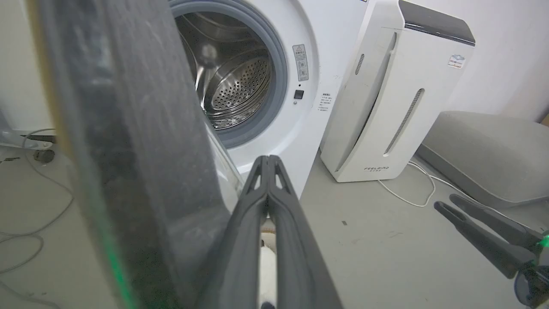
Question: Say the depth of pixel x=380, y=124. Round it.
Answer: 0.83 m

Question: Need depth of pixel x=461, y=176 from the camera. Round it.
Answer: 1.16 m

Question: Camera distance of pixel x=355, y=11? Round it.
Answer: 0.42 m

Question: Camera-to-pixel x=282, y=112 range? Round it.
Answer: 0.54 m

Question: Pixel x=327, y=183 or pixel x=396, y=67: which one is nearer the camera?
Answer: pixel x=396, y=67

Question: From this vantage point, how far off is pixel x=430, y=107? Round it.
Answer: 0.84 m

